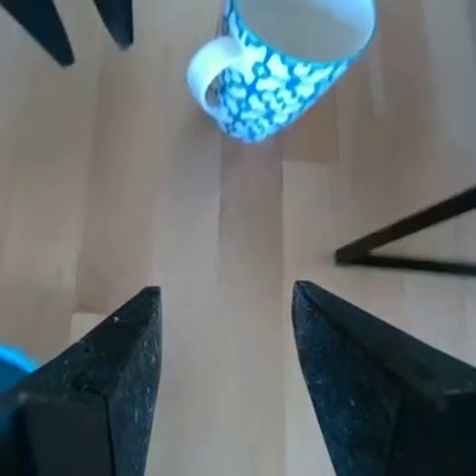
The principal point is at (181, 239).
Operator: Output the position of the blue-patterned mug relative to the camera: x, y, z in inches, axes x forward, y right, z down.
Robot: (8.8, 1.7, -3.4)
Operator: The camera defines the axes x forward, y right, z down. What's the position of the handle relative to it in inches?
Robot: (9.0, 0.7, -3.8)
